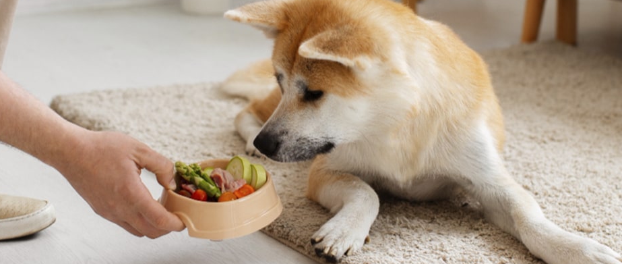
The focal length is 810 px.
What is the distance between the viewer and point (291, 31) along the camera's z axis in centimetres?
149

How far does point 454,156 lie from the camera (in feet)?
5.05

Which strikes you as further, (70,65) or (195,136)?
(70,65)

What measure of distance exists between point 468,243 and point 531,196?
0.55 ft

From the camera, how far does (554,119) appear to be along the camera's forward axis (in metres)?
2.26

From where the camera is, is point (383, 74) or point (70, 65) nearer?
point (383, 74)

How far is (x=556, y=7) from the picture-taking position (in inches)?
125

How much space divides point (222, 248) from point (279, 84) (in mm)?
329

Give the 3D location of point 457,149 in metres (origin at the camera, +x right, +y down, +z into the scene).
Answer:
(0.28, 0.03, 1.54)

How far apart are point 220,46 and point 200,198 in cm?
189

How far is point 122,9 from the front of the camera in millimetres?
3794

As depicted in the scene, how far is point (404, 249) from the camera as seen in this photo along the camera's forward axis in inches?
57.9

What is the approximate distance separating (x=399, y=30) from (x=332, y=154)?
0.32 metres

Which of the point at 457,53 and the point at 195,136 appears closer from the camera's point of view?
the point at 457,53

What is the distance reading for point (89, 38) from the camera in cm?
323

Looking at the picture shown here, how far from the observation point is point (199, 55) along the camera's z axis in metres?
3.02

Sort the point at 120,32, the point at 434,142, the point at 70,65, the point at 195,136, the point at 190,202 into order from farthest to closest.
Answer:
the point at 120,32 → the point at 70,65 → the point at 195,136 → the point at 434,142 → the point at 190,202

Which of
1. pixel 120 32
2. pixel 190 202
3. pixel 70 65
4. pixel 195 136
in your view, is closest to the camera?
pixel 190 202

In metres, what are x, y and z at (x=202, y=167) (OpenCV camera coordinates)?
(-0.19, 0.06, 1.45)

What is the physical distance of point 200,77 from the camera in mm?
2730

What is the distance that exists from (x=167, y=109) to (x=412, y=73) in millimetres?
1058

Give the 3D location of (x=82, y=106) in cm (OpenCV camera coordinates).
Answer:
(-64, -7, 226)

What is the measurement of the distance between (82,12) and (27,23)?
0.99 feet
